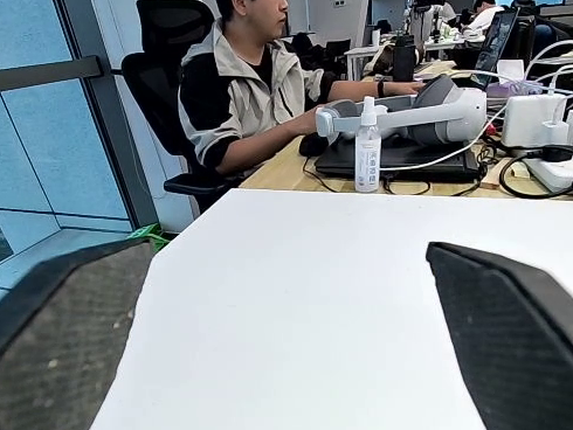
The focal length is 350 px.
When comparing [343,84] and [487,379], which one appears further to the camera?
[343,84]

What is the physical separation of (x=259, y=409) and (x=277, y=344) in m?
0.06

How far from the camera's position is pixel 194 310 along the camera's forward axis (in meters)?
0.33

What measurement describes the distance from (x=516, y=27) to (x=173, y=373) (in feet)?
4.03

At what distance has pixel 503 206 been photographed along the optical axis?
1.486 ft

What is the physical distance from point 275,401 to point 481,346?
0.653ft

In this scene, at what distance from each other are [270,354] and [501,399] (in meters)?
0.23

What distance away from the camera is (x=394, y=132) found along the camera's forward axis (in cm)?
66.2

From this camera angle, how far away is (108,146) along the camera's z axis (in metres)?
1.79

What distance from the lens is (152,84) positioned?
1.17 m

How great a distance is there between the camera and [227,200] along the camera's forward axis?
22.42 inches

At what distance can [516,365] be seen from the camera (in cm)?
5.9

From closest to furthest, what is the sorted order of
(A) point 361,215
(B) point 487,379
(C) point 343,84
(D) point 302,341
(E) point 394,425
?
(B) point 487,379 < (E) point 394,425 < (D) point 302,341 < (A) point 361,215 < (C) point 343,84

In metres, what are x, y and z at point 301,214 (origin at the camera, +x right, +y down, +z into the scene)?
(0.020, -0.001, 0.497)

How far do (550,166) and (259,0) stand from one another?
2.897 feet

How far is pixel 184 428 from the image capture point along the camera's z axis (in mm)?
224

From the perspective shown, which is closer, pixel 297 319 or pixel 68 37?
pixel 297 319

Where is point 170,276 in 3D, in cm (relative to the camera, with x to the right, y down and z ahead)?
(-12.9, 6.8, 39.0)

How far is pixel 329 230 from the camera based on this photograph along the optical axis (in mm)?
446

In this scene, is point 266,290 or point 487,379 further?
point 266,290

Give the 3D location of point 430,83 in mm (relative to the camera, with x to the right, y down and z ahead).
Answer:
(252, -228, 633)

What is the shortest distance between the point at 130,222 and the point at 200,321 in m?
1.85

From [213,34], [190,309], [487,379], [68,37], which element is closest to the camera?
[487,379]
